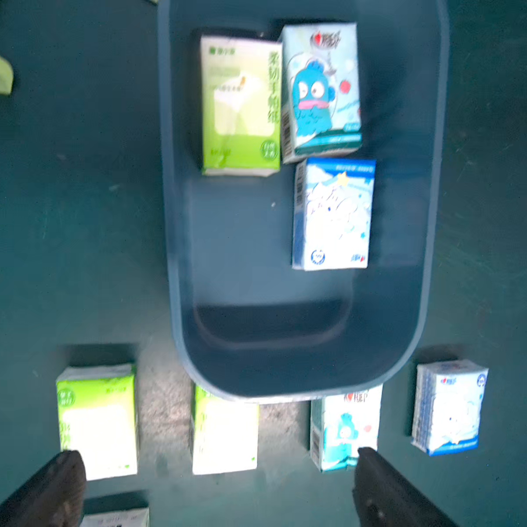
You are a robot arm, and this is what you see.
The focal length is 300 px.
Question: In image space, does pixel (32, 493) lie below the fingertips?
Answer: Yes.

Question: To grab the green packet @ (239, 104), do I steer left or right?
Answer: Right for the green packet @ (239, 104).

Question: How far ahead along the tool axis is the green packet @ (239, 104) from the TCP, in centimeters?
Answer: Still 14.8 cm.

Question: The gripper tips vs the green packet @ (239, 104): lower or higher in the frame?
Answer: In the frame, the gripper tips appear lower than the green packet @ (239, 104).

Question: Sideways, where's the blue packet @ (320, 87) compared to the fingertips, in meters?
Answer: Something like 0.065 m to the right.

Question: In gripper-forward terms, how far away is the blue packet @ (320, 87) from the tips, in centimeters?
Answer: Approx. 16.1 cm.

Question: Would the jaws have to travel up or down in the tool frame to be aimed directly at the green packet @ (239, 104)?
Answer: Move up.

